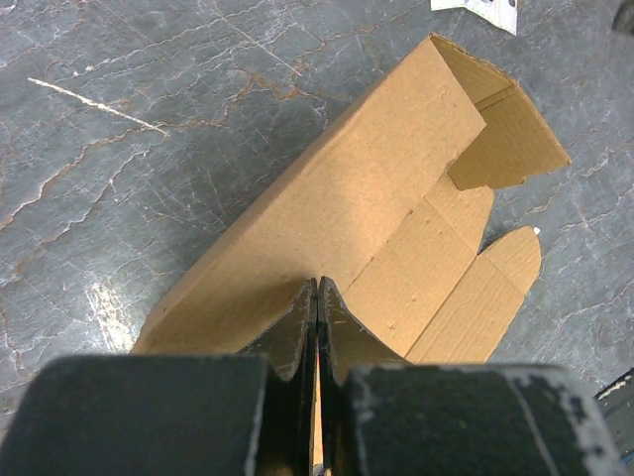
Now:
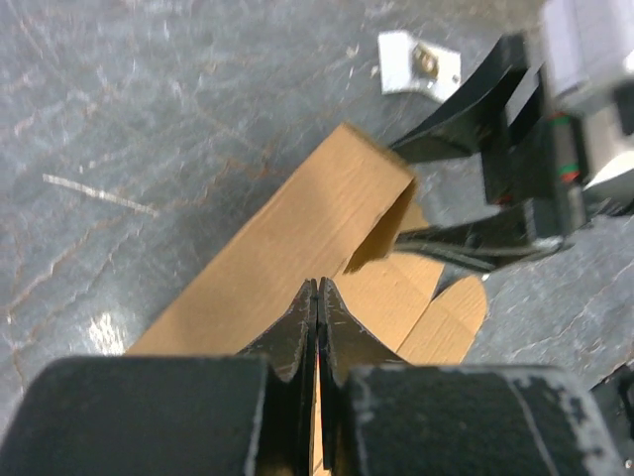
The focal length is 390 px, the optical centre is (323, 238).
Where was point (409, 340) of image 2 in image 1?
[453, 297]
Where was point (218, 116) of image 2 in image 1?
[241, 22]
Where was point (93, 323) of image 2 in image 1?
[91, 260]
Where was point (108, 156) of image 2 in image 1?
[109, 59]
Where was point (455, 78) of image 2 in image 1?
[511, 2]
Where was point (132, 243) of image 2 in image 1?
[137, 167]
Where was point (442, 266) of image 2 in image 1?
[489, 215]
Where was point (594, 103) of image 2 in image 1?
out of view
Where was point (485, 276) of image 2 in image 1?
[537, 230]
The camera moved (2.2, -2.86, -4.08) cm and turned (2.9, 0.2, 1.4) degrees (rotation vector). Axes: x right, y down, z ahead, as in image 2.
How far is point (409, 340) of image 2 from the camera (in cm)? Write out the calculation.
Same point in image 1: (453, 297)
Lens distortion: small
Corrected for the turn = (453, 297) rotated by (-2.9, -0.2, -1.4) degrees = (454, 314)
Parallax in x = 454 - 409 = 45 px
Pixels from centre = 454 - 323 = 131 px
Depth = (focal length × move right - pixels from centre × move ahead) / parallax = (390 × 2.2 - 131 × (-4.08)) / 45 = (858 - (-534.48)) / 45 = 1392.48 / 45 = 30.9 cm
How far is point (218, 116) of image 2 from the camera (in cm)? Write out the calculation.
Same point in image 1: (241, 22)
Lens distortion: small
Corrected for the turn = (241, 22) rotated by (-2.9, -0.2, -1.4) degrees = (237, 49)
Parallax in y = 49 - 116 = -67 px
Pixels from centre = 49 - 238 = -189 px
Depth = (focal length × move down - pixels from centre × move ahead) / parallax = (390 × (-2.86) - (-189) × (-4.08)) / (-67) = (-1115.4 - 771.12) / (-67) = -1886.52 / (-67) = 28.2 cm
